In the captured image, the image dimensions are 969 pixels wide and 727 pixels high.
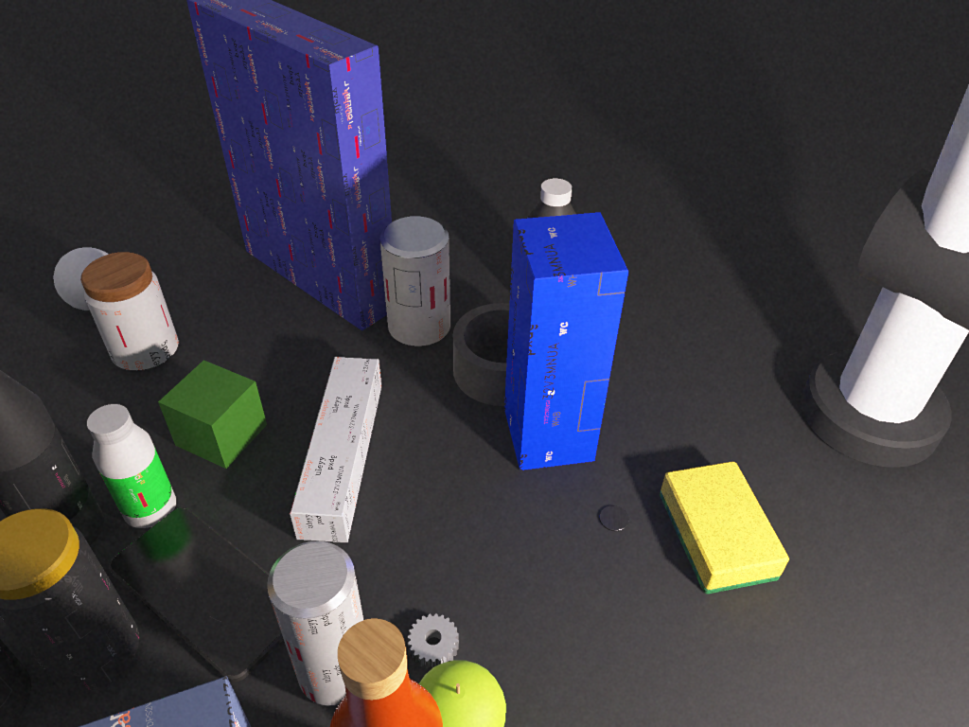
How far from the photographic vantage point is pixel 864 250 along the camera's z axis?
25.05 inches

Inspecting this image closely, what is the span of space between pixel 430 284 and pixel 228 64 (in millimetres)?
278

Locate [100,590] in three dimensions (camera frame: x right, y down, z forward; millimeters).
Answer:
(-254, 150, 528)

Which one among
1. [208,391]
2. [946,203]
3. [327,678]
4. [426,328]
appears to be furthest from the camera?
[426,328]

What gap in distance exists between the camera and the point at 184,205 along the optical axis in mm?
1008

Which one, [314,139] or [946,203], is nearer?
[946,203]

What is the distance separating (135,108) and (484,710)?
104.6cm

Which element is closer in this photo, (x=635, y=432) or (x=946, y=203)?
(x=946, y=203)

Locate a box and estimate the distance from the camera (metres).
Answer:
(302,147), 0.736 metres

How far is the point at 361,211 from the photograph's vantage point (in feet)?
2.478

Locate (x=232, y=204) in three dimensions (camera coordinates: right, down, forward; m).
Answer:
(-0.320, -0.201, 1.012)

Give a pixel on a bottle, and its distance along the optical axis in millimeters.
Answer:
(130, 467), 616 millimeters

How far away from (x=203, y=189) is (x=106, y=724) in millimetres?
797

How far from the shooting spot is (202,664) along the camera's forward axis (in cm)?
58.5

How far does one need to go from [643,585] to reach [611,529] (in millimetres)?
55

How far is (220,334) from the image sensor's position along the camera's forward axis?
83.9cm

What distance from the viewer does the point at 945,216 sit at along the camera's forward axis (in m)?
0.580

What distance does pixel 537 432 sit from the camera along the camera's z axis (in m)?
0.683

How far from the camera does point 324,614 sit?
0.475 meters
